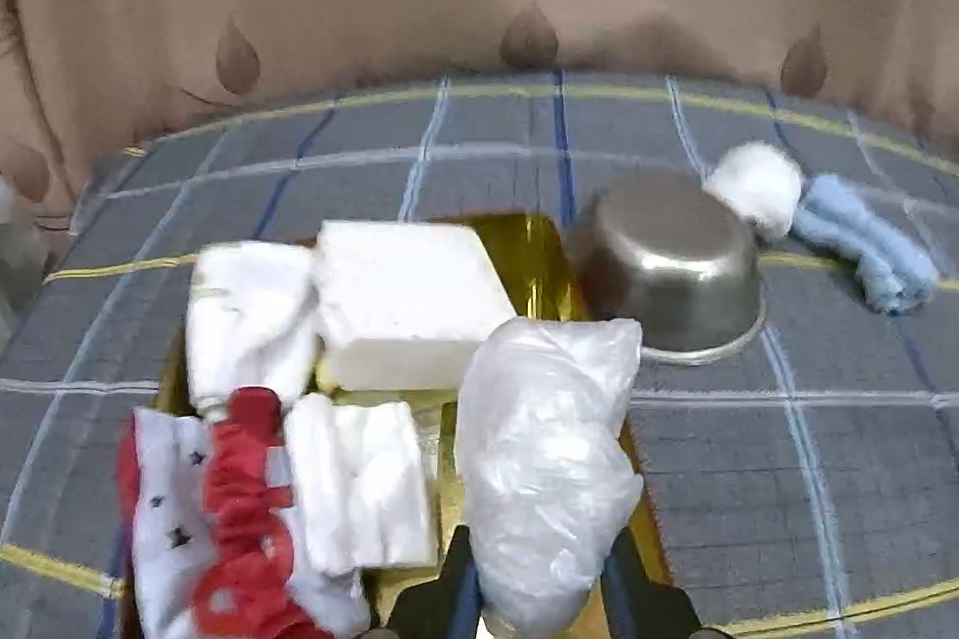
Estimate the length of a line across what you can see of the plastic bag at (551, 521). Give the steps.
Physical size: about 7.4 cm
Edge pixels: (548, 321), (553, 637)
Size in the image = sqrt((553 - 548)^2 + (637 - 321)^2) = 316 px
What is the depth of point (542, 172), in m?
0.347
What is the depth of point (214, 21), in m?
0.344
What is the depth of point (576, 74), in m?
0.428
